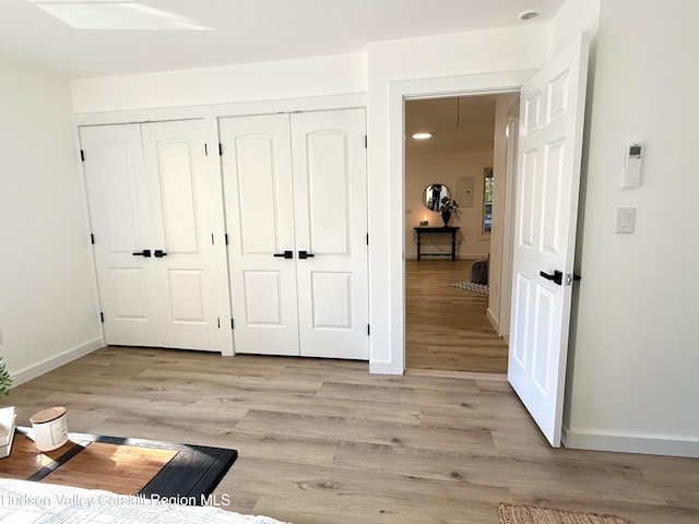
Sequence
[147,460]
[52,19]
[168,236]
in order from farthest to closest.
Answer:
[168,236] → [52,19] → [147,460]

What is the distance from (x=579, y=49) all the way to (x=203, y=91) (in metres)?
2.64

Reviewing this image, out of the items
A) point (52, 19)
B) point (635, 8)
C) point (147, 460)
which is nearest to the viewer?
point (147, 460)

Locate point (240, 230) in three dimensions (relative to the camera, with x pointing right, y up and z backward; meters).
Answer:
(-0.93, 0.27, -3.14)

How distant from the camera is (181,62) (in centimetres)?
283

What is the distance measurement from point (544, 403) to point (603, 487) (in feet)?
1.43

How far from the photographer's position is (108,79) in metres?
3.14

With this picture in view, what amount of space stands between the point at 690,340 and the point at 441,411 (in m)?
1.34

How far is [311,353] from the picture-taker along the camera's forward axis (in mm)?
3203

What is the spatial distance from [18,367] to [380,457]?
288cm

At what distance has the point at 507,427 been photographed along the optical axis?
2148 millimetres

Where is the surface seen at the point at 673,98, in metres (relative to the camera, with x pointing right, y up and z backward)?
(1.48, 0.74, -1.67)

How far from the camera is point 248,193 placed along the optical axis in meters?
3.08

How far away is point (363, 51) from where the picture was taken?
2693 millimetres

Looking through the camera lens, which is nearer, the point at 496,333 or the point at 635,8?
the point at 635,8

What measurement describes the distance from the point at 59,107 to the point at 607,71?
13.1 ft

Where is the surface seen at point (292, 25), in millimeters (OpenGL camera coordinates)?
(-356, 1469, -2271)

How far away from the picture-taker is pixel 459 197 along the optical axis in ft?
28.7

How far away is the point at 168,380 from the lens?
2854mm

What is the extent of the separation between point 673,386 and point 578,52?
1.70 metres

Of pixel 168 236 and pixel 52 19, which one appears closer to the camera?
pixel 52 19

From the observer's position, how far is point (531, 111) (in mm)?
2242
